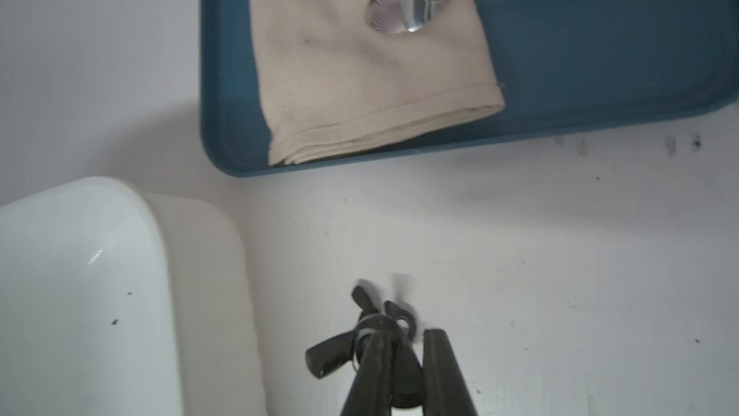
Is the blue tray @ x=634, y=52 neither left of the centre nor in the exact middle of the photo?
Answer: yes
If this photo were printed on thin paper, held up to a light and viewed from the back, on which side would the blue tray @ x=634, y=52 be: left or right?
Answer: left
